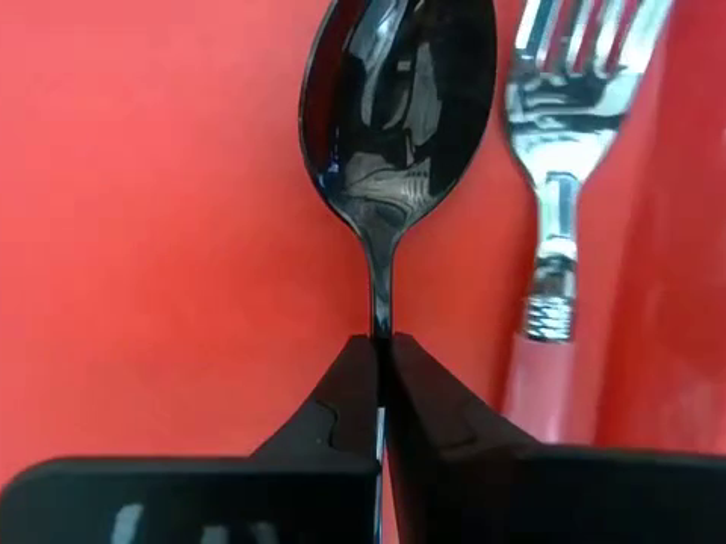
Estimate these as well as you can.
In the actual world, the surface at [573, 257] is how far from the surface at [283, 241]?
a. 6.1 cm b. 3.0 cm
a.

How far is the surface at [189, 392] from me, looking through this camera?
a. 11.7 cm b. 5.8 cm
a.

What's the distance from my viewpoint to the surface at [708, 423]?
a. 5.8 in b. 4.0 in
b.

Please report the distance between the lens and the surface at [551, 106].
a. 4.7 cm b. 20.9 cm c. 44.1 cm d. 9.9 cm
d.

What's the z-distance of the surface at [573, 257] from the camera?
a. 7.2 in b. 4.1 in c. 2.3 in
b.

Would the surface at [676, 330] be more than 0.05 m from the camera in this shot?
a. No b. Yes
b.

